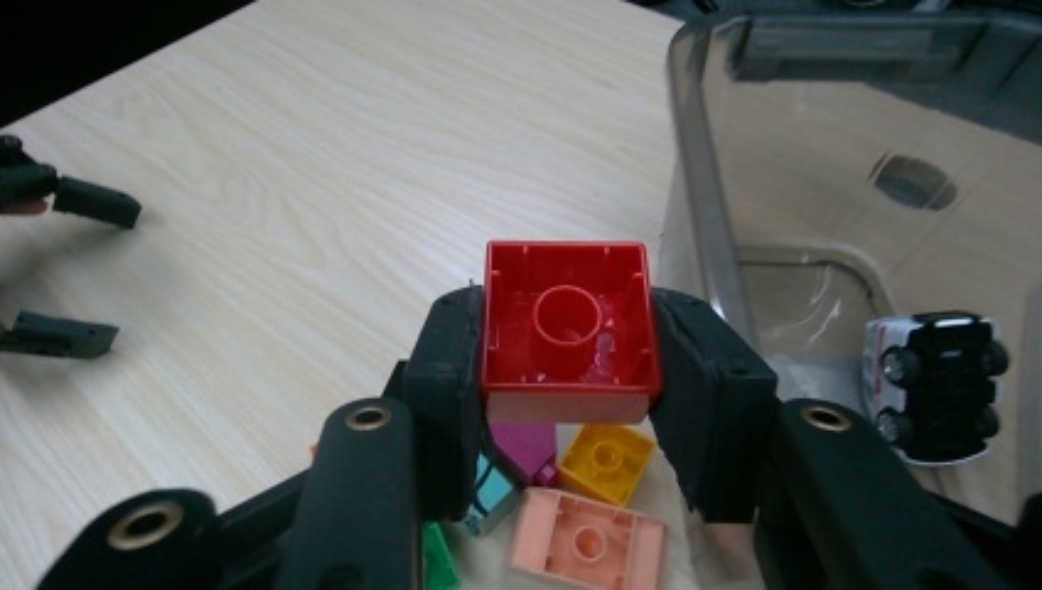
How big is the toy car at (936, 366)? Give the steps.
Actual size ≈ 6.6 cm
Edges: (936, 313), (936, 465)
Size in the image = 465 − 313 = 152 px
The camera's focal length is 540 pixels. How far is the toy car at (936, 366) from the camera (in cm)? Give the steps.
Distance from the camera = focal length × actual size ÷ size in the image = 540 × 6.6 ÷ 152 = 23.4 cm
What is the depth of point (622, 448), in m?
0.230
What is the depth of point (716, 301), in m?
0.142
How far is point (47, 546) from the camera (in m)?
0.234
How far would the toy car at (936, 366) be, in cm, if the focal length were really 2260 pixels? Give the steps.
Distance from the camera = focal length × actual size ÷ size in the image = 2260 × 6.6 ÷ 152 = 98.1 cm
